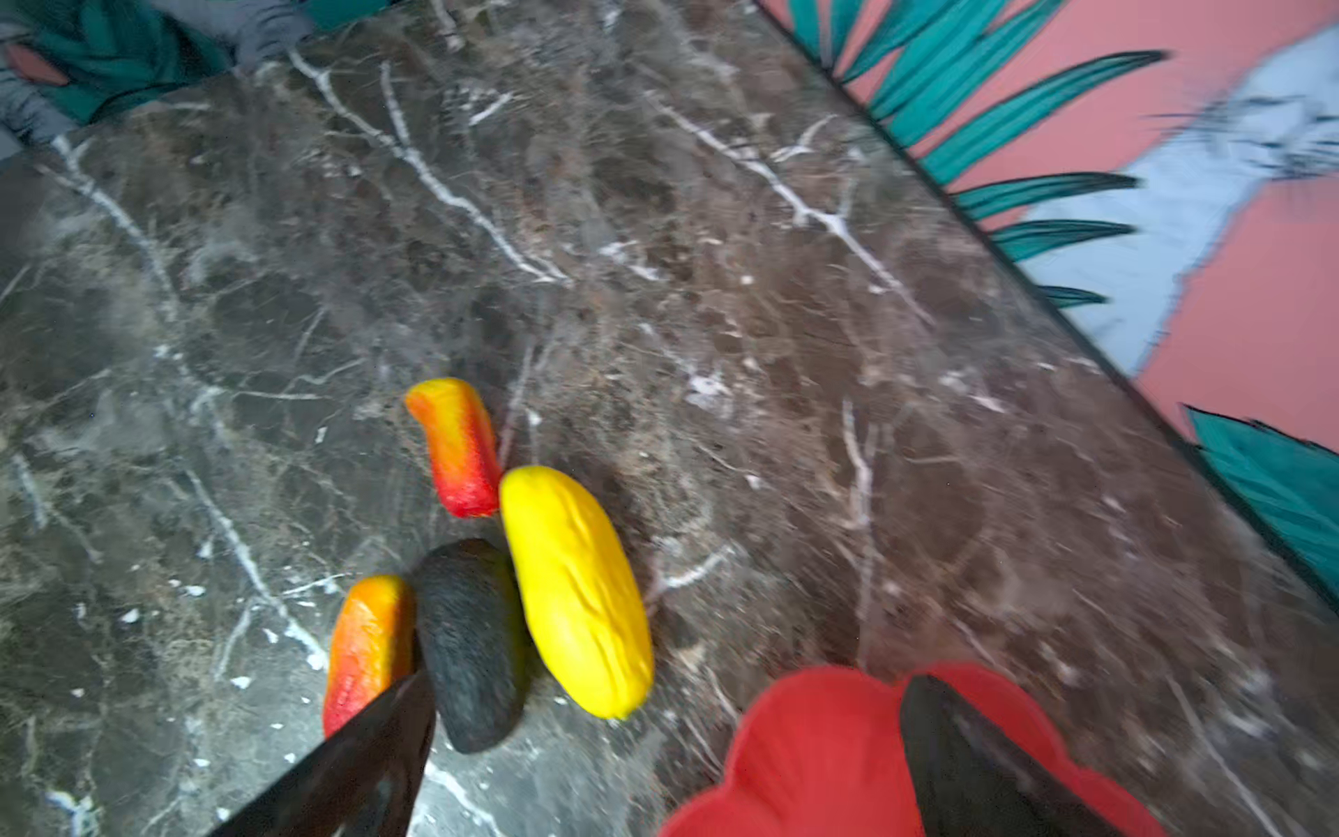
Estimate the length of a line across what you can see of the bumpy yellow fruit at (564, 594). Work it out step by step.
Real size ≈ 5.4 cm
Opposite edges: (523, 607), (631, 574)
Apparent size = sqrt((631 - 523)^2 + (607 - 574)^2) = 113 px
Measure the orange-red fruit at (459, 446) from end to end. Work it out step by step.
Real size ≈ 7.7 cm
Opposite edges: (435, 379), (485, 515)
Apparent size = sqrt((485 - 435)^2 + (515 - 379)^2) = 145 px
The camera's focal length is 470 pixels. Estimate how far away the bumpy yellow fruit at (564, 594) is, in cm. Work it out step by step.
Distance = focal length * real size / apparent size = 470 * 5.4 / 113 = 22.5 cm
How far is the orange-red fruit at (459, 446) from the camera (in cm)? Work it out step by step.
Distance = focal length * real size / apparent size = 470 * 7.7 / 145 = 25.0 cm
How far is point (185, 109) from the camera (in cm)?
34.2
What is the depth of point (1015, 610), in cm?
28.3
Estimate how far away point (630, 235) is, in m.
0.339
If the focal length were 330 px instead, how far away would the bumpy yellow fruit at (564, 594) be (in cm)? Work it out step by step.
Distance = focal length * real size / apparent size = 330 * 5.4 / 113 = 15.8 cm
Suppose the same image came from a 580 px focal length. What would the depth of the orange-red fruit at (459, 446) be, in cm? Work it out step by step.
Distance = focal length * real size / apparent size = 580 * 7.7 / 145 = 30.8 cm
